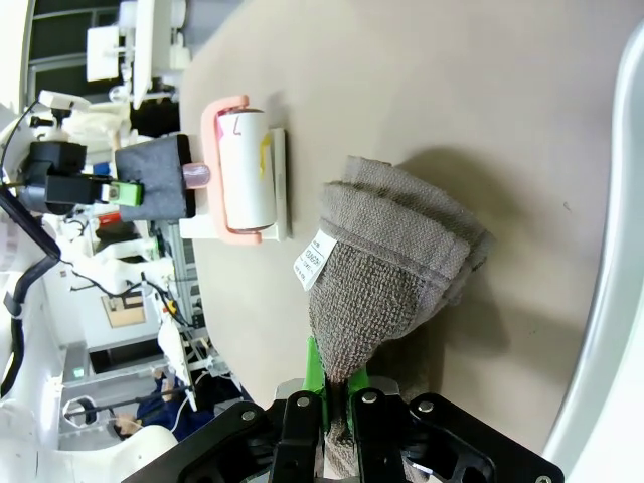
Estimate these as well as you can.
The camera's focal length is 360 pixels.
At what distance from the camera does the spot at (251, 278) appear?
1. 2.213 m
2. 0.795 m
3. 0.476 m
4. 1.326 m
3
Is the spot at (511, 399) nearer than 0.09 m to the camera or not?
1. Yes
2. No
2
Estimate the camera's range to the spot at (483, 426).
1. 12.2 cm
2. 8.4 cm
2
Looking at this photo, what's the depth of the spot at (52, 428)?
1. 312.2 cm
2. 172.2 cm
1
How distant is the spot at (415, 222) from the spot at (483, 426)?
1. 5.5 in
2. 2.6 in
2
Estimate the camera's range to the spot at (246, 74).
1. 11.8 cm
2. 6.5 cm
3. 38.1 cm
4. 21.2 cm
3
